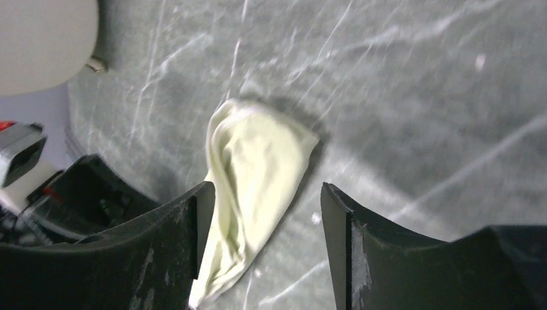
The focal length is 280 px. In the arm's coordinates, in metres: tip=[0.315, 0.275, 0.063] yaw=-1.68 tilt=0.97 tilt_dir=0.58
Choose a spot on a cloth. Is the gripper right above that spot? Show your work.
Cloth: pixel (260, 145)
Going straight down, the gripper lands at: (324, 170)
Error right in the picture ≈ -0.048 m
Error up in the picture ≈ 0.013 m
Picture right, in the arm's axes = (cos(yaw), sin(yaw)) = (cos(-1.68), sin(-1.68)) = (-0.109, -0.994)
Picture up, in the arm's axes = (-sin(yaw), cos(yaw)) = (0.994, -0.109)
Move = error right * picture right + error up * picture up = -0.048 * (-0.109, -0.994) + 0.013 * (0.994, -0.109) = (0.018, 0.046) m
Target = tip + move = (0.315, 0.275) + (0.018, 0.046) = (0.333, 0.321) m
Distance to move = sqrt(0.018^2 + 0.046^2) = 0.049 m
Lined up (within 0.02 m)? 0.049 >= 0.02, so no
